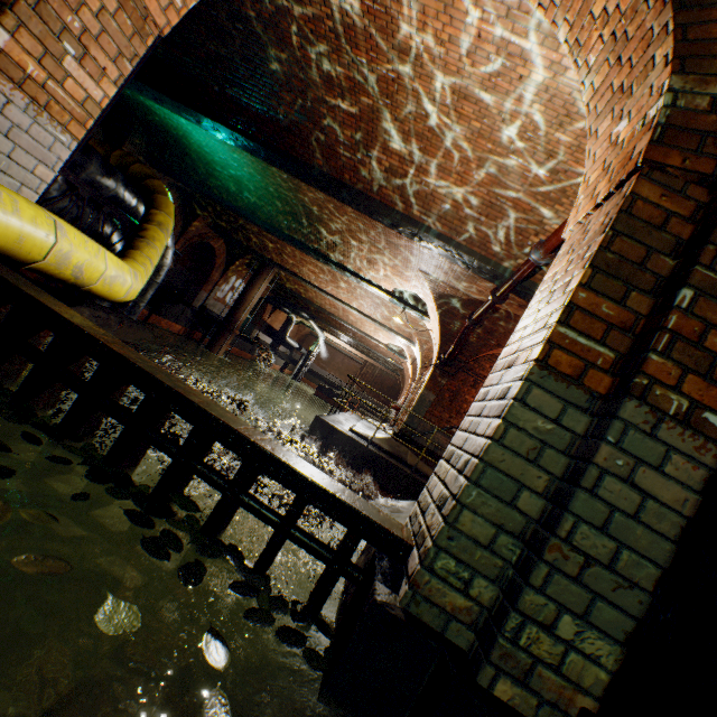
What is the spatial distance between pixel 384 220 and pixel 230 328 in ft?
47.1

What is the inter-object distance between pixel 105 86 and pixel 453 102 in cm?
386

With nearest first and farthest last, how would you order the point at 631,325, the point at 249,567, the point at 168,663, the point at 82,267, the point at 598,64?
the point at 168,663
the point at 631,325
the point at 249,567
the point at 598,64
the point at 82,267

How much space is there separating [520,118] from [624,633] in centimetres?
496

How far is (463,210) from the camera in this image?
6.13 m

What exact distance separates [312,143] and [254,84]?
4.27 feet

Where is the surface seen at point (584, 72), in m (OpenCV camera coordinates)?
(1.44, -1.83, 2.29)

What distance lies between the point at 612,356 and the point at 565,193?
4.45m

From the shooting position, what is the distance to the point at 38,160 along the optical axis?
2361 mm

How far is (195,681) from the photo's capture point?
1.15m

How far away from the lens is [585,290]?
4.91 feet

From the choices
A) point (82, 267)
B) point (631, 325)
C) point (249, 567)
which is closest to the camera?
point (631, 325)

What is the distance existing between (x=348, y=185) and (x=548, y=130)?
3.87 meters

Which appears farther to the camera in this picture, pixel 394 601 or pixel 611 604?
pixel 394 601

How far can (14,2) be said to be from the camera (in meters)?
1.90

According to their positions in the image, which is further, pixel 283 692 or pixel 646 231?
pixel 646 231

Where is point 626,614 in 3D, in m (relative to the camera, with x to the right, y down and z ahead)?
(0.89, 0.84, 1.18)

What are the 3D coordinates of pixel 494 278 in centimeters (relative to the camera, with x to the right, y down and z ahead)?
(265, -156, 699)

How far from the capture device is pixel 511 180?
518 cm

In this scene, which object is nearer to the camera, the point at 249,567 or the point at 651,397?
the point at 651,397

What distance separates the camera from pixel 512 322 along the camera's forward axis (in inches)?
373

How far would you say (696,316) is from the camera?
130cm

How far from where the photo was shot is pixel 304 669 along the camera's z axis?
138 centimetres
